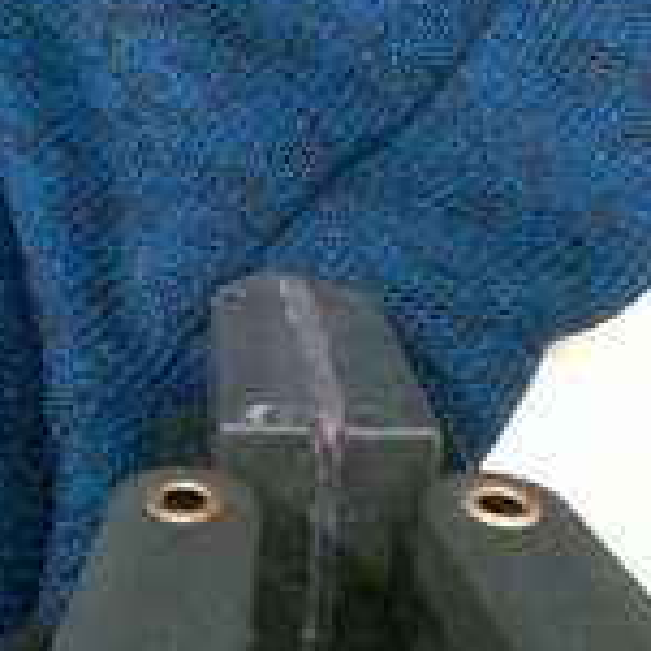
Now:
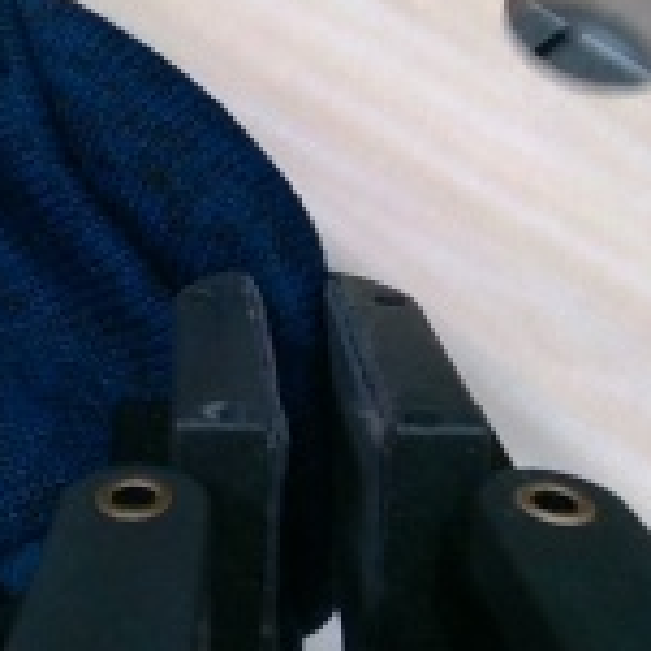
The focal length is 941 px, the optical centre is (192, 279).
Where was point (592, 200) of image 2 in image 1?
out of view
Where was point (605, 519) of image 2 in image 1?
on the gripper
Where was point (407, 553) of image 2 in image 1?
on the gripper
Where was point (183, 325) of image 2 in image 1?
on the gripper
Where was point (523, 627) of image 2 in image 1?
on the gripper
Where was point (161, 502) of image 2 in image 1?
on the gripper
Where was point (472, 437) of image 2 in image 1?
on the gripper
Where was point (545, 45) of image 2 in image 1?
out of view
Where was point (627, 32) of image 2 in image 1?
out of view
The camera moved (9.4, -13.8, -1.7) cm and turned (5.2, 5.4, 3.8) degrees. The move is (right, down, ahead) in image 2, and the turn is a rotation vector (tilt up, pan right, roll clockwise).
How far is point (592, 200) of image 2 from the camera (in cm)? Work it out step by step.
In image 1: out of view, so can't triangulate
Depth ~ 23.3 cm
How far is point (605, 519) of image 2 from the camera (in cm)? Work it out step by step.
In image 1: it moves with the camera, so can't triangulate
Depth ~ 6.8 cm
